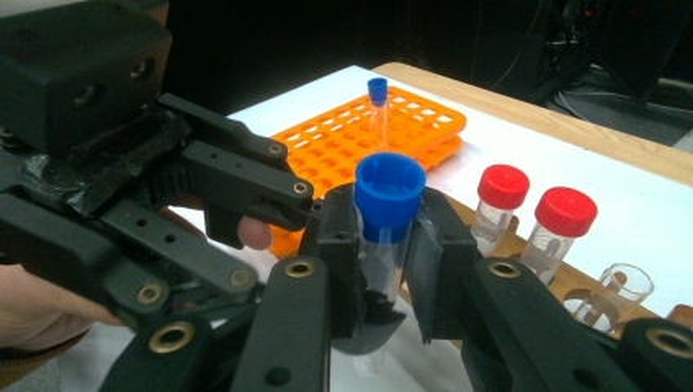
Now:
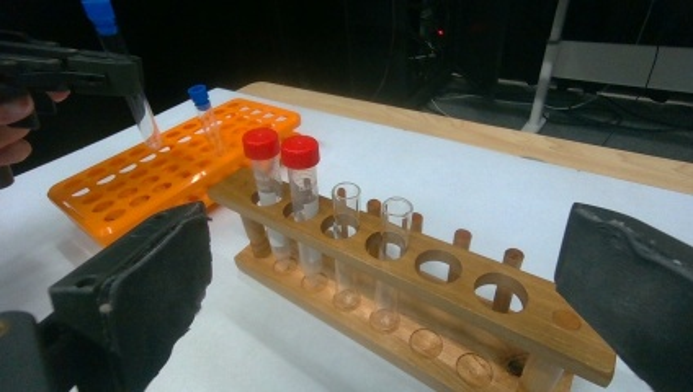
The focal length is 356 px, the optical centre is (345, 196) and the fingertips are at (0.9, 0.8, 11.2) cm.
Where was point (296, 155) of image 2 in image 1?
[570, 221]
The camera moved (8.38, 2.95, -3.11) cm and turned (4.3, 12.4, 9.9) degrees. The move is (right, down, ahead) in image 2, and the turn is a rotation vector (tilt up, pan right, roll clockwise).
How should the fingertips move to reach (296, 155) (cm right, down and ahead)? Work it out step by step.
Same point in image 1: (570, 221)
Lens distortion: small
With the camera's turn undone = (570, 221) rotated by (-4.3, -12.4, -9.9) degrees = (478, 215)
Disparity in x = 478 - 296 = 182 px
Pixels from centre = 478 - 345 = 133 px
Depth = (focal length × move right - pixels from centre × move ahead) / disparity = (356 × 8.38 - 133 × (-3.11)) / 182 = (2983.28 - (-413.63)) / 182 = 3396.91 / 182 = 18.7 cm
Right of the camera = (x - centre x) × depth / focal length = (296 - 345) × 18.7 / 356 = -2.6 cm
Down from the camera = (y - centre y) × depth / focal length = (155 - 196) × 18.7 / 356 = -2.2 cm
From the fingertips = (right, down, depth) - fingertips = (-2.6, -2.2, 18.7) - (0.9, 0.8, 11.2) = (-3.5, -3.0, 7.5) cm
Between the fingers? no
